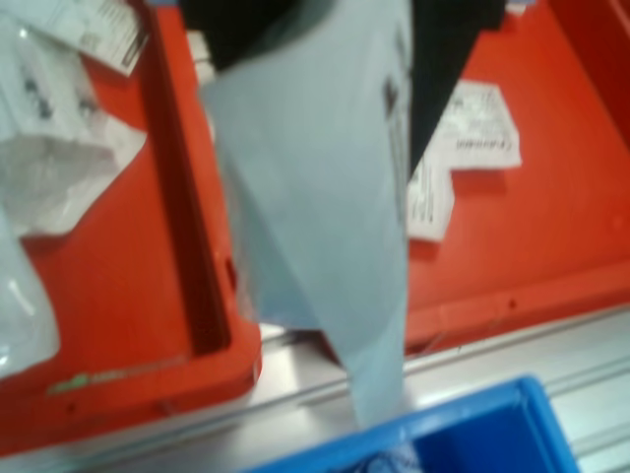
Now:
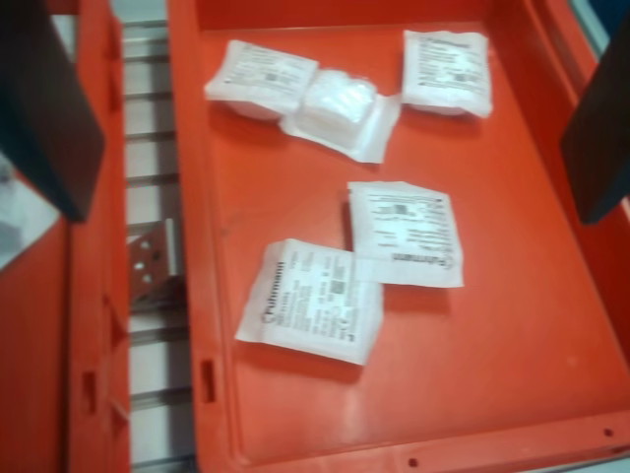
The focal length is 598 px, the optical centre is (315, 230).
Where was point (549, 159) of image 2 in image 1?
[582, 44]
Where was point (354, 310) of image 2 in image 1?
[429, 195]
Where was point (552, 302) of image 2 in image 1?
[597, 173]
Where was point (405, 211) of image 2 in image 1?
[462, 104]
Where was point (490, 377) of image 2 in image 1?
[551, 242]
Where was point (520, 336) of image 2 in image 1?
[572, 205]
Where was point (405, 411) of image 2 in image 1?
[481, 277]
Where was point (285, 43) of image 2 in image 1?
out of view
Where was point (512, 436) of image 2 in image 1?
[591, 276]
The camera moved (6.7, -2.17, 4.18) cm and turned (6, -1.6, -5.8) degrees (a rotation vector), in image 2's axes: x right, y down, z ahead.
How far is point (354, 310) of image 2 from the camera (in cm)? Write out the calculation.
In image 1: (429, 195)
Lens distortion: small
With the camera's turn undone = (429, 195) rotated by (-6, 1.6, 5.8) degrees = (446, 270)
Disparity in x = 446 − 354 = 92 px
Pixels from centre = 446 − 315 = 131 px
Depth = (focal length × move right − pixels from centre × move ahead) ÷ disparity = (598 × 6.7 − 131 × 4.18) ÷ 92 = (4006.6 − 547.58) ÷ 92 = 3459.02 ÷ 92 = 37.6 cm
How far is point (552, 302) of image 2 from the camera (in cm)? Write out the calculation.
In image 1: (597, 173)
Lens distortion: small
With the camera's turn undone = (597, 173) rotated by (-6, 1.6, 5.8) degrees = (618, 265)
Disparity in x = 618 − 552 = 66 px
Pixels from centre = 618 − 315 = 303 px
Depth = (focal length × move right − pixels from centre × move ahead) ÷ disparity = (598 × 6.7 − 303 × 4.18) ÷ 66 = (4006.6 − 1266.54) ÷ 66 = 2740.06 ÷ 66 = 41.5 cm
